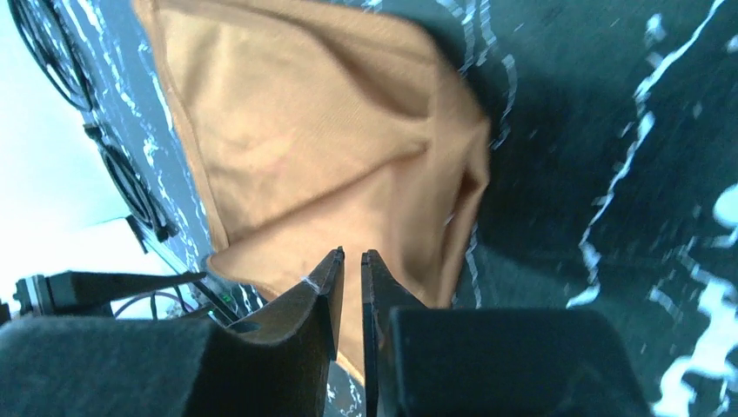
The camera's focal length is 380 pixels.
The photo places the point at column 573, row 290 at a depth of 13.0cm.
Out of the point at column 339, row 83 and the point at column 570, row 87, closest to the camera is the point at column 570, row 87.
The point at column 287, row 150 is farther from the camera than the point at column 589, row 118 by 10.4cm.
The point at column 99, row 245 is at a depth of 65.6cm.
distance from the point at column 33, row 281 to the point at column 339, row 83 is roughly 23.2cm
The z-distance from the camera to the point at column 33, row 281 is 23.1cm.
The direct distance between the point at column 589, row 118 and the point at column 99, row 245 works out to 77.4cm.
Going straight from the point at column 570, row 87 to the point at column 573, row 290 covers 7.0cm.
